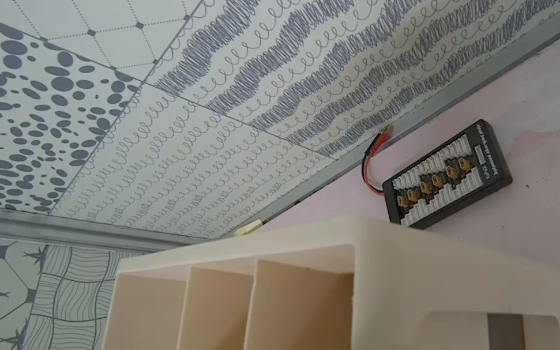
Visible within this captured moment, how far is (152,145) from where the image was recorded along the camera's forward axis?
0.55m

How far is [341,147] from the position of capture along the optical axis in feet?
1.83

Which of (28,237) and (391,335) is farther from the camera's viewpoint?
(28,237)

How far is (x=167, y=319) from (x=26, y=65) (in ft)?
0.98

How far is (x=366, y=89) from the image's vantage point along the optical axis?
450 millimetres

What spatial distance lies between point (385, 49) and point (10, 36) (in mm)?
340

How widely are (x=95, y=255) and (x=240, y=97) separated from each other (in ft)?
1.48

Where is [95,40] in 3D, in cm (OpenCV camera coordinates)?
(-16.2, -11.6, 40.5)

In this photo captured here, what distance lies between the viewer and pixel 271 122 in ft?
1.67

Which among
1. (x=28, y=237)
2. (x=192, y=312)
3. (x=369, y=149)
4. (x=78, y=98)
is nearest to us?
(x=192, y=312)

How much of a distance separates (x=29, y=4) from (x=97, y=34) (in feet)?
0.16

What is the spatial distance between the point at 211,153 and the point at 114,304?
0.33 m

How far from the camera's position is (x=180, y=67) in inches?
16.92

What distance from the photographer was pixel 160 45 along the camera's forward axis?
0.41m

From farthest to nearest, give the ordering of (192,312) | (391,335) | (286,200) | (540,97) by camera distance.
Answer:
(286,200)
(540,97)
(192,312)
(391,335)

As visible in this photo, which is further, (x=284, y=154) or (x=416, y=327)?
(x=284, y=154)

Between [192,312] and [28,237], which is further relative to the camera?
[28,237]

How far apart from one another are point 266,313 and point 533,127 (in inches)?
12.51

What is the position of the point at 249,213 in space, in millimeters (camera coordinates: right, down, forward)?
(-48, 66, 752)

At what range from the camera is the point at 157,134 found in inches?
20.99

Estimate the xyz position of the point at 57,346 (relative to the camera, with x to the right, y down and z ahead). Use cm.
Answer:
(-31.9, 24.0, 68.7)

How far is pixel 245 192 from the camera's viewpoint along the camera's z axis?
677 millimetres

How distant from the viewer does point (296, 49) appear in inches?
15.80
